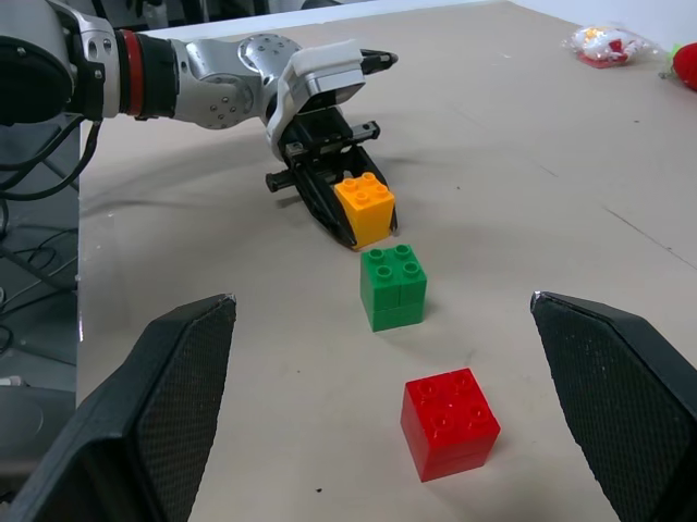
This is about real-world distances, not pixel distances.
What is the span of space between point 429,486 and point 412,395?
45mm

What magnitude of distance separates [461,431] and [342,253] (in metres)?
0.159

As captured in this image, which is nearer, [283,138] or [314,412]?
[314,412]

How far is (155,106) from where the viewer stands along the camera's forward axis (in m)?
0.308

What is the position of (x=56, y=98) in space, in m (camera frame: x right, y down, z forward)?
(-0.172, -0.098, 0.255)

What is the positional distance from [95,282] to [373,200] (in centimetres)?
19.9

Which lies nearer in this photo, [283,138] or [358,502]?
[358,502]

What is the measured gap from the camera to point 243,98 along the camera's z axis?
1.083 feet

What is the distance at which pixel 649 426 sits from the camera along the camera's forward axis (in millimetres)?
64

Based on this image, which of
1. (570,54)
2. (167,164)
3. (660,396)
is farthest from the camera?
(570,54)

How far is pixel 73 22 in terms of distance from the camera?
0.882 feet

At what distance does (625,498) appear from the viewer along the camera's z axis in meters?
0.069

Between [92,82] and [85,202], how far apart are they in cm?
12.1

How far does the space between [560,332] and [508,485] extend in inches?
5.20

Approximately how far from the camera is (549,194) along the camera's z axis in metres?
0.350

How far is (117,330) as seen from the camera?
0.263 m

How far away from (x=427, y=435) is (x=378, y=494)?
42 millimetres

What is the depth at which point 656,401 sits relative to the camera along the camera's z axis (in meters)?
0.063

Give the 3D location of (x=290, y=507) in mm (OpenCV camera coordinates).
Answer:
(-22, 105, 182)

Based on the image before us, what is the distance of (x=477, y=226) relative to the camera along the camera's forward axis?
321 millimetres

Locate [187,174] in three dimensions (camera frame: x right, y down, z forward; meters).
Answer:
(-0.139, -0.078, 0.386)

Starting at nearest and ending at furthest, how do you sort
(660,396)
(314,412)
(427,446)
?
(660,396)
(427,446)
(314,412)

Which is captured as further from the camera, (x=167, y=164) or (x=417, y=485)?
(x=167, y=164)
